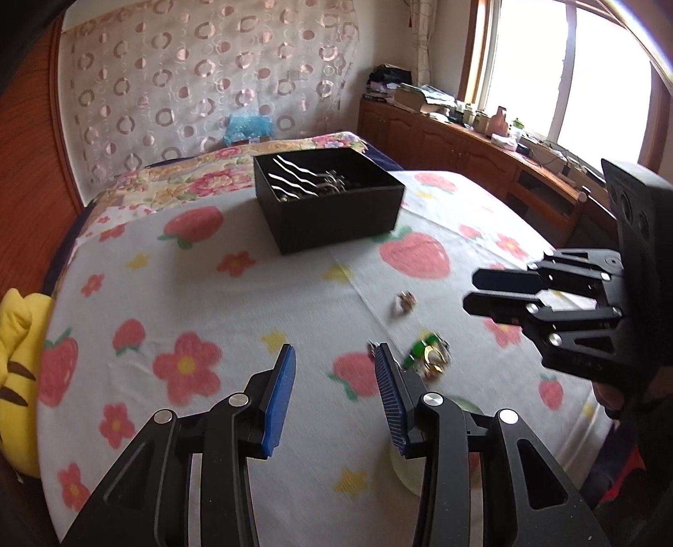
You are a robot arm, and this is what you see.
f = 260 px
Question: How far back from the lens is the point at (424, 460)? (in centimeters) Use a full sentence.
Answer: The distance from the camera to the point at (424, 460) comes out to 12.3 centimeters.

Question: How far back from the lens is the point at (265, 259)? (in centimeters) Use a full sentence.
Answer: The distance from the camera to the point at (265, 259) comes out to 22.9 centimeters.

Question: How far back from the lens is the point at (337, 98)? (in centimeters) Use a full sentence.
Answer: The distance from the camera to the point at (337, 98) comes out to 174.0 centimeters.

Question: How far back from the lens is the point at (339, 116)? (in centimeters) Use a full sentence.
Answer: The distance from the camera to the point at (339, 116) comes out to 187.4 centimeters.

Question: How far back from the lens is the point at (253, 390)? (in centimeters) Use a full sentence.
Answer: The distance from the camera to the point at (253, 390) comes out to 8.3 centimeters.

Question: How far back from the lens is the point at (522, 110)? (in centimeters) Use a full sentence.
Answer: The distance from the camera to the point at (522, 110) comes out to 113.4 centimeters.

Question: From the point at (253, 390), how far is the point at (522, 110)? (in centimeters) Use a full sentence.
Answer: The vector from the point at (253, 390) to the point at (522, 110) has a length of 212.2 centimeters.

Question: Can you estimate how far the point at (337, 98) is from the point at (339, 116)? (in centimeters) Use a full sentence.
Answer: The segment joining the point at (339, 116) and the point at (337, 98) has a length of 17.6 centimeters.

